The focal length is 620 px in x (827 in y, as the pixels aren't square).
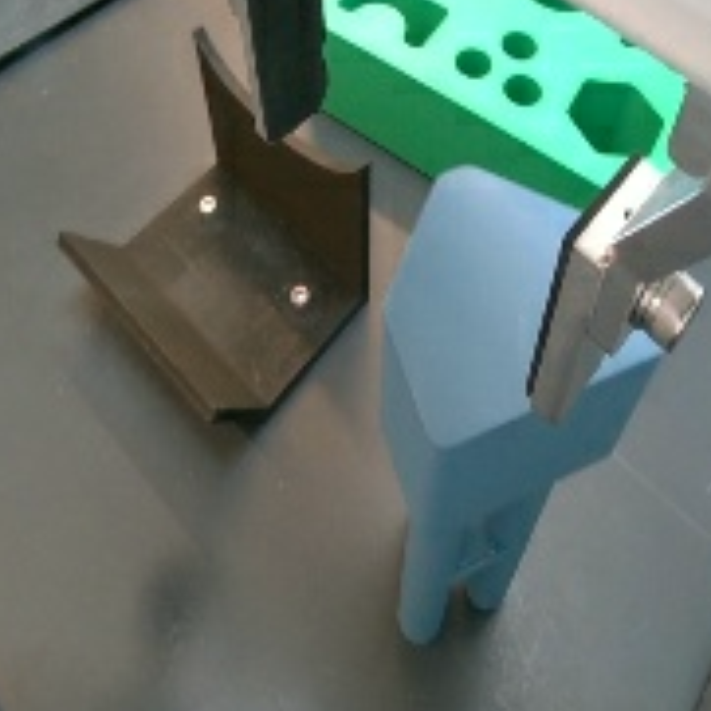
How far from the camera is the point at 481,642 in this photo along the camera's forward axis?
10.22 inches

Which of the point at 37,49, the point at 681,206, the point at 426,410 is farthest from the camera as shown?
the point at 37,49

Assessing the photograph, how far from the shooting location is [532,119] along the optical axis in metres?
0.327

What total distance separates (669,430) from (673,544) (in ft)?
0.152

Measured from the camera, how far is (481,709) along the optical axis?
0.814 feet

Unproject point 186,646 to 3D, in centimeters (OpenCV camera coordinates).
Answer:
(-7.1, 9.2, 26.2)

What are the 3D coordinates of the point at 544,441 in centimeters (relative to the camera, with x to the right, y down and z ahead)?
(4.6, 1.6, 14.8)

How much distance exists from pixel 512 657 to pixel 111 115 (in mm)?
346

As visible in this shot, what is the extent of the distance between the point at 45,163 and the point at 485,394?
35.0 centimetres

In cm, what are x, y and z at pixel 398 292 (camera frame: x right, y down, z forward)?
(1.1, -1.2, 14.9)

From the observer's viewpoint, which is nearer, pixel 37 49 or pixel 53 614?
pixel 53 614

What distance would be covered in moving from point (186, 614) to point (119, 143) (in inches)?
9.38

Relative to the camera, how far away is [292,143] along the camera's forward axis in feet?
1.017

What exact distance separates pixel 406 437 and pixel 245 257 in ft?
0.696

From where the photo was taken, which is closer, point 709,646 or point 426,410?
point 426,410

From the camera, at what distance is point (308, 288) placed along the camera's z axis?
1.097ft

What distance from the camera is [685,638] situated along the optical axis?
258 millimetres

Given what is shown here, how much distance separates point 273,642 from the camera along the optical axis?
10.30 inches

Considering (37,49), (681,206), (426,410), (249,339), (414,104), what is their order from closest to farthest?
1. (681,206)
2. (426,410)
3. (249,339)
4. (414,104)
5. (37,49)

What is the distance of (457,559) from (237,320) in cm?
16.7

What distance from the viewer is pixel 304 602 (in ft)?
0.881

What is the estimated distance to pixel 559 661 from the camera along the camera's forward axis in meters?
0.255

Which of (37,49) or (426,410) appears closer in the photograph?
(426,410)
